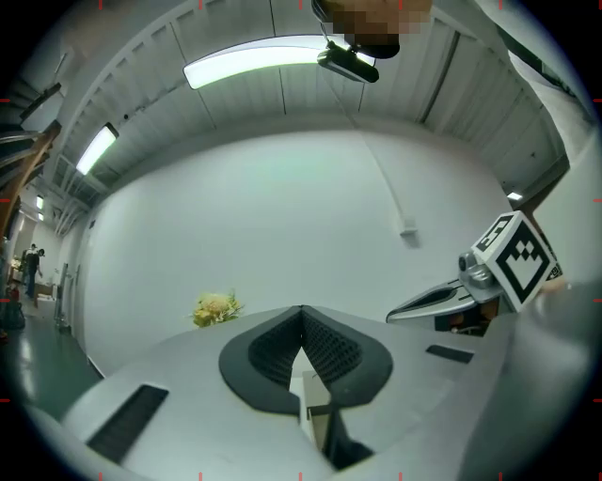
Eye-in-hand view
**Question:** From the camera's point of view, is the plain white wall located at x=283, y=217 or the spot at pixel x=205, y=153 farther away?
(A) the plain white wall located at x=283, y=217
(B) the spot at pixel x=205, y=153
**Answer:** (B)

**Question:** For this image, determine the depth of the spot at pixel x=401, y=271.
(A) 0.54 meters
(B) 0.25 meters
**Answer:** (A)

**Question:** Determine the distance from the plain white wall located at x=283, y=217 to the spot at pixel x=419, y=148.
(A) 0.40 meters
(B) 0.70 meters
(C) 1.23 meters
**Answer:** (C)

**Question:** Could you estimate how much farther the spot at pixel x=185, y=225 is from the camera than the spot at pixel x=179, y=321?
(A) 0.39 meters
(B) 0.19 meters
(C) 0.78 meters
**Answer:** (B)

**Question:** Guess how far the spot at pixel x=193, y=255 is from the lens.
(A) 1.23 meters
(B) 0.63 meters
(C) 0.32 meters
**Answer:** (B)

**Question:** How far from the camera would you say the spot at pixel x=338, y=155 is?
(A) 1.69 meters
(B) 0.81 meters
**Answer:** (B)

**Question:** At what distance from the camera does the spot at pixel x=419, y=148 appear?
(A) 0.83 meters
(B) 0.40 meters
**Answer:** (A)

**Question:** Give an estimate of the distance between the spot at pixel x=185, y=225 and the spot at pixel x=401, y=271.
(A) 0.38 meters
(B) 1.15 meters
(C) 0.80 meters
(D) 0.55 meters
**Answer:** (B)

